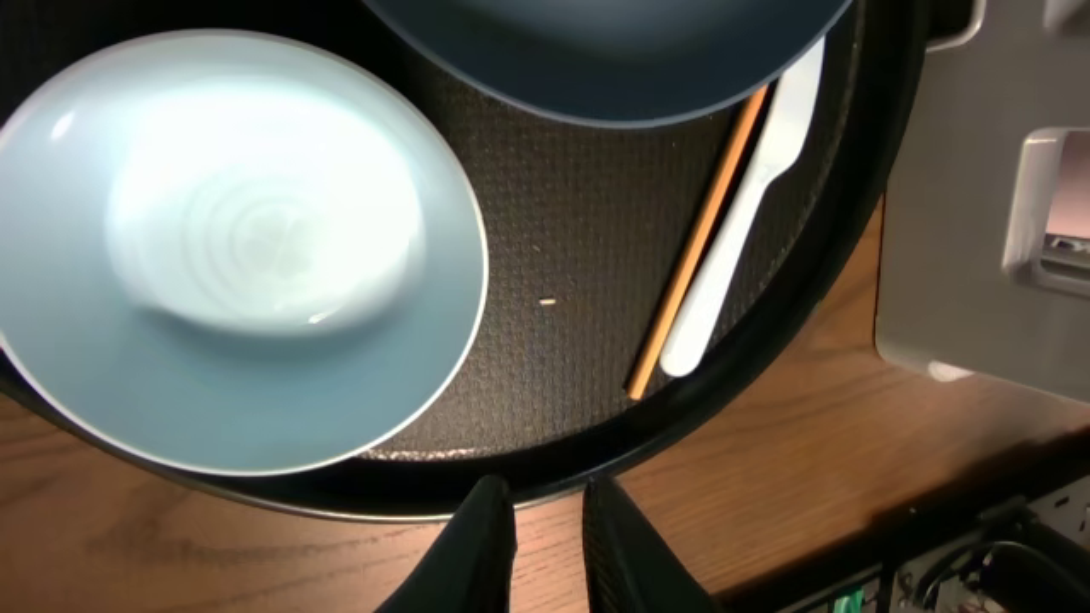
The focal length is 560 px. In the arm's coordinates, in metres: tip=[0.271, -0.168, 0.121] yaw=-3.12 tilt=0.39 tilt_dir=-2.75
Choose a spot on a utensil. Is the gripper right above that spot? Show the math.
Utensil: at (740, 215)
Going straight down, the gripper lands at: (444, 330)
Error right in the picture ≈ 0.133 m
Error up in the picture ≈ 0.026 m
Picture right, in the arm's axes = (cos(yaw), sin(yaw)) = (cos(-3.12), sin(-3.12)) = (-1.000, -0.022)
Picture up, in the arm's axes = (-sin(yaw), cos(yaw)) = (0.022, -1.000)
Move = error right × picture right + error up × picture up = 0.133 × (-1.000, -0.022) + 0.026 × (0.022, -1.000) = (-0.132, -0.029) m
Target = tip + move = (0.271, -0.168) + (-0.132, -0.029) = (0.139, -0.197) m
Length of the move = √((-0.132)² + (-0.029)²) = 0.135 m
Lined up (within 0.02 m)? 0.135 ≥ 0.02, so no
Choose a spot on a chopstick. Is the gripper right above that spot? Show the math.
Chopstick: at (699, 247)
Going straight down, the gripper lands at: (444, 330)
Error right in the picture ≈ 0.115 m
Error up in the picture ≈ 0.013 m
Picture right, in the arm's axes = (cos(yaw), sin(yaw)) = (cos(-3.12), sin(-3.12)) = (-1.000, -0.022)
Picture up, in the arm's axes = (-sin(yaw), cos(yaw)) = (0.022, -1.000)
Move = error right × picture right + error up × picture up = 0.115 × (-1.000, -0.022) + 0.013 × (0.022, -1.000) = (-0.115, -0.016) m
Target = tip + move = (0.271, -0.168) + (-0.115, -0.016) = (0.156, -0.184) m
Length of the move = √((-0.115)² + (-0.016)²) = 0.116 m
Lined up (within 0.02 m)? 0.116 ≥ 0.02, so no
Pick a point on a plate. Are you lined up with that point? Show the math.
Plate: at (239, 256)
Going straight down, the gripper lands at: (444, 330)
Error right in the picture ≈ -0.061 m
Error up in the picture ≈ 0.020 m
Picture right, in the arm's axes = (cos(yaw), sin(yaw)) = (cos(-3.12), sin(-3.12)) = (-1.000, -0.022)
Picture up, in the arm's axes = (-sin(yaw), cos(yaw)) = (0.022, -1.000)
Move = error right × picture right + error up × picture up = -0.061 × (-1.000, -0.022) + 0.020 × (0.022, -1.000) = (0.061, -0.019) m
Target = tip + move = (0.271, -0.168) + (0.061, -0.019) = (0.332, -0.187) m
Length of the move = √(0.061² + (-0.019)²) = 0.064 m
Lined up (within 0.02 m)? 0.064 ≥ 0.02, so no
